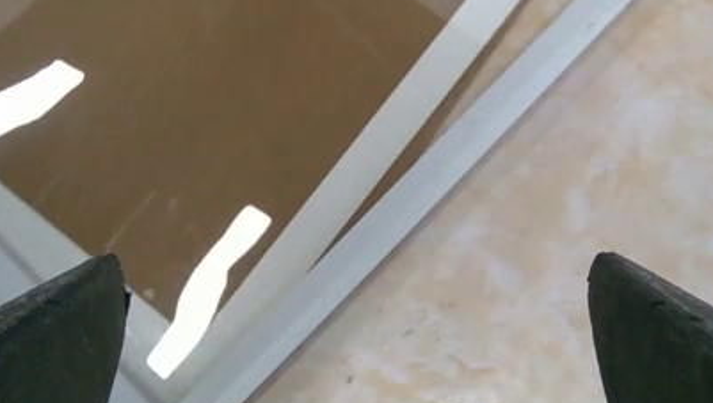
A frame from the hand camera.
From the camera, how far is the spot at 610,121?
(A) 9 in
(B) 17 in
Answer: B
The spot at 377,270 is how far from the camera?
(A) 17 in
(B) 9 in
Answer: A
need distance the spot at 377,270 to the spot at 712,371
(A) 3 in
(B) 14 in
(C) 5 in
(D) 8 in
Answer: B
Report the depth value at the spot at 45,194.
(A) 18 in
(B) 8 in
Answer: A
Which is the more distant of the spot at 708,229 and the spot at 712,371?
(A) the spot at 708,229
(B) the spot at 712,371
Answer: A
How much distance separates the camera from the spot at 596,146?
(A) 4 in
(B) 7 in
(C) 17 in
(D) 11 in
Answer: C
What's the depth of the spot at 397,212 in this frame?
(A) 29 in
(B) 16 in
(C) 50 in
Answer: B
